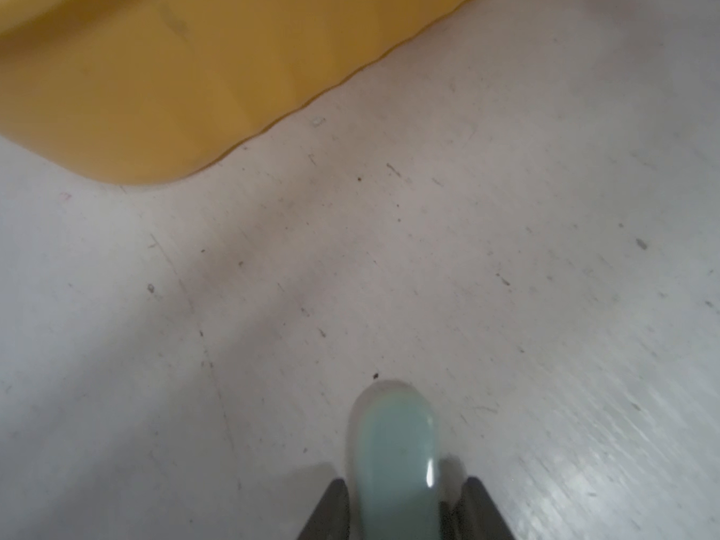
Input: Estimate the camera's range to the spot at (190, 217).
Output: Around 0.122 m.
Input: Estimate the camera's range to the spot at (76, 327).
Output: Around 0.117 m.
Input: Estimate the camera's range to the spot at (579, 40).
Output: Around 0.123 m.
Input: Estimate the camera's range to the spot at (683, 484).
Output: Around 0.085 m.
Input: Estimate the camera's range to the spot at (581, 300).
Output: Around 0.100 m.
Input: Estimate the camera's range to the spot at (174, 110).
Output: Around 0.099 m.
